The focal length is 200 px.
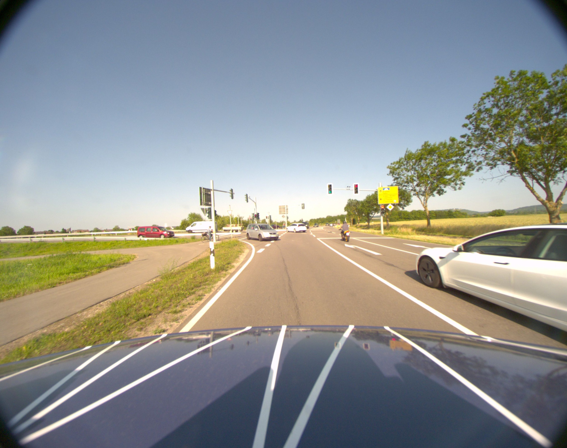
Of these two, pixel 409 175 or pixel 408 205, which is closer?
pixel 409 175

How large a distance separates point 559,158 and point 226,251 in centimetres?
2344

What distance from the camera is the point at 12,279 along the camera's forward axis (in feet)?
28.3

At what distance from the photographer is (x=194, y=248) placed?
16.2 meters

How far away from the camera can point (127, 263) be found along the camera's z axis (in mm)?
10973

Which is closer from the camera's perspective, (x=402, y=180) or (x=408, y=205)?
(x=402, y=180)

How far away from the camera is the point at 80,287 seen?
6.85 meters

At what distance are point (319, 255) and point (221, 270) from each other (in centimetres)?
509

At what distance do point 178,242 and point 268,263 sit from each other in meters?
17.7

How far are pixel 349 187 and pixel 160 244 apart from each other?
73.3 feet

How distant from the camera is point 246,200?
98.8ft

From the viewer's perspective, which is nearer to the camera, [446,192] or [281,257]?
[281,257]

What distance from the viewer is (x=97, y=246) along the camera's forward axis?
23.4 meters

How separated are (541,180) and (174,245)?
105 ft

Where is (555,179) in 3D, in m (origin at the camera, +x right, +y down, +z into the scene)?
(19.18, -3.31, 14.12)

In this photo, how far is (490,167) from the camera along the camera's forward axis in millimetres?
17286

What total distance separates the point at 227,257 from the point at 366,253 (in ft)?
23.4

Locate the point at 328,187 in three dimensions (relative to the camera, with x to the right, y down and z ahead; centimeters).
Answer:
(535, -469, 2418)

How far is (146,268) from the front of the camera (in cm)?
938

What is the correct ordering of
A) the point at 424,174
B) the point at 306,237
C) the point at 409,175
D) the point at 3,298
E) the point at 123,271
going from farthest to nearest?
the point at 409,175 > the point at 424,174 > the point at 306,237 > the point at 123,271 > the point at 3,298

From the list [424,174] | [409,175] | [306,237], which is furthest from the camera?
[409,175]

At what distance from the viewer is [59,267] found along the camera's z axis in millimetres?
10961

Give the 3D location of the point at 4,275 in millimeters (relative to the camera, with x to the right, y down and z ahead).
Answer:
(-13217, 2323, 9410)
